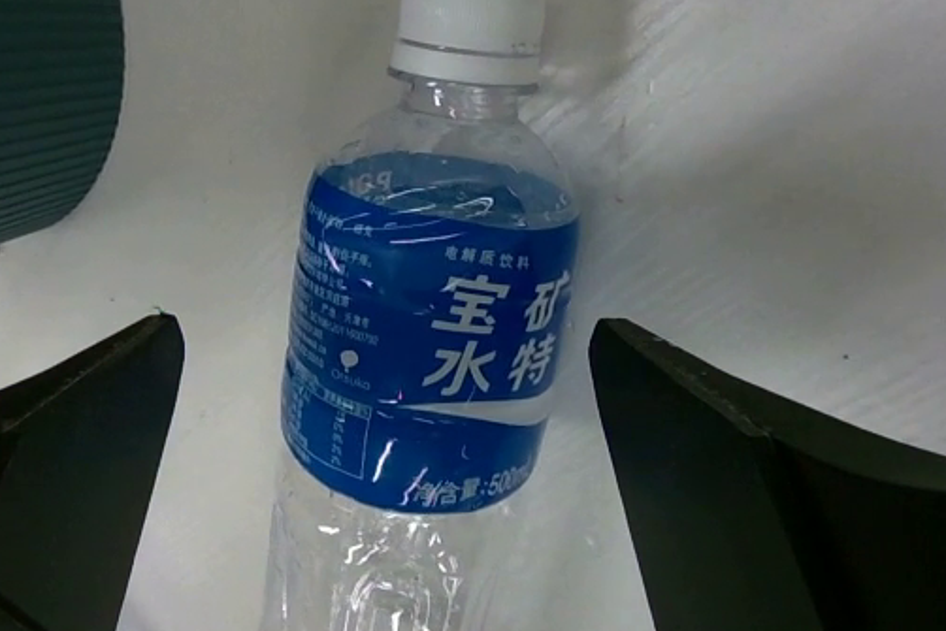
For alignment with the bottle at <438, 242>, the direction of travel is right.
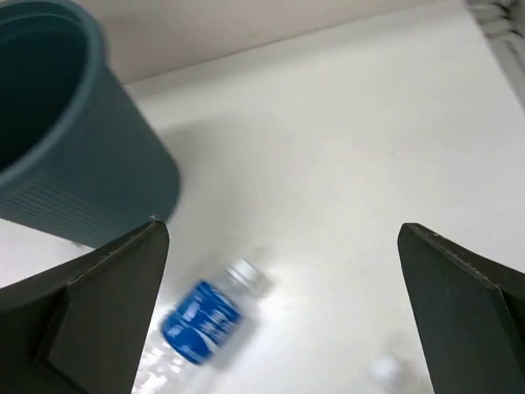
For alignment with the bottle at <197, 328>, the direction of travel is left.
